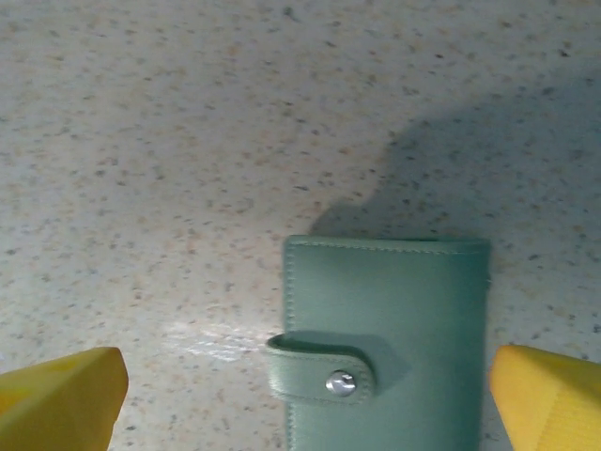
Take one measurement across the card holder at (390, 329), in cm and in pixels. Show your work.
True size: about 8.0 cm
Edge pixels: (268, 342), (484, 347)
Size in pixels = sqrt((484 - 268)^2 + (347 - 342)^2) = 216 px
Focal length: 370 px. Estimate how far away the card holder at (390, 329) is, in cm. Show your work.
Depth = focal length * true size / size in pixels = 370 * 8.0 / 216 = 13.7 cm
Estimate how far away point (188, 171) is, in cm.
16.1
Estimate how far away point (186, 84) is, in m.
0.155
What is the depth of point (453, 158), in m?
0.137
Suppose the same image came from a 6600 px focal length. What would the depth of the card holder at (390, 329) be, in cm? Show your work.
Depth = focal length * true size / size in pixels = 6600 * 8.0 / 216 = 244.4 cm
